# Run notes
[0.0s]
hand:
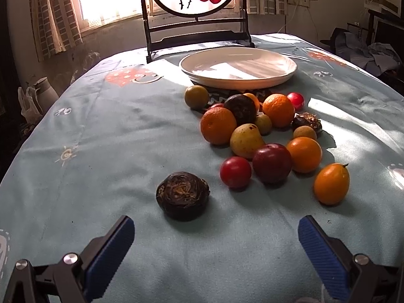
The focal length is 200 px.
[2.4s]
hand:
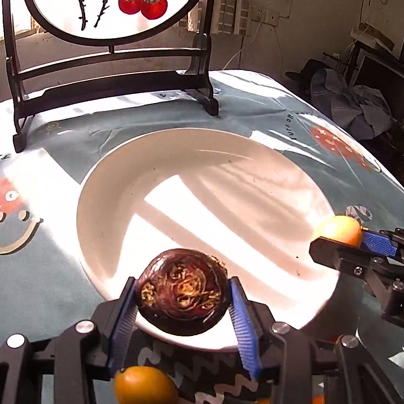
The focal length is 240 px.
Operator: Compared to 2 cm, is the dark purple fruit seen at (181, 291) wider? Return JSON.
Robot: {"result": true}
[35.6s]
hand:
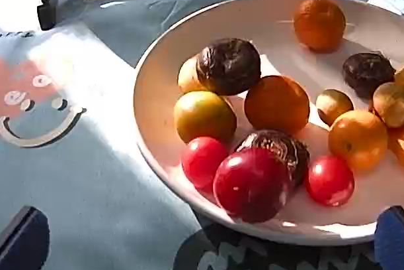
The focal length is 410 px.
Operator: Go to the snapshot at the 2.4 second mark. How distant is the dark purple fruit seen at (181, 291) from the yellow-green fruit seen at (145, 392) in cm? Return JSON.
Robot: {"result_cm": 7.3}
